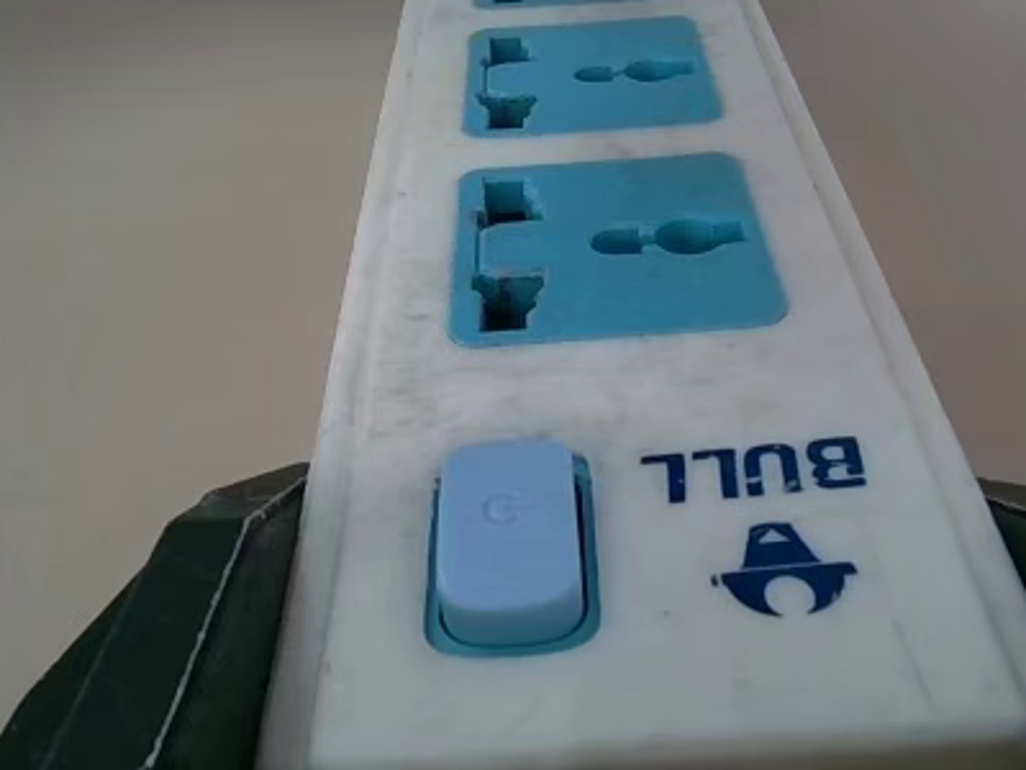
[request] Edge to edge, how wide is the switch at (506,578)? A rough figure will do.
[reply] 10 mm
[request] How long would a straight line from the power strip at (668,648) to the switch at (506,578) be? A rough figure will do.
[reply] 12 mm
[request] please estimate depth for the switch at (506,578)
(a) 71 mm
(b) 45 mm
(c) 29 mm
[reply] a
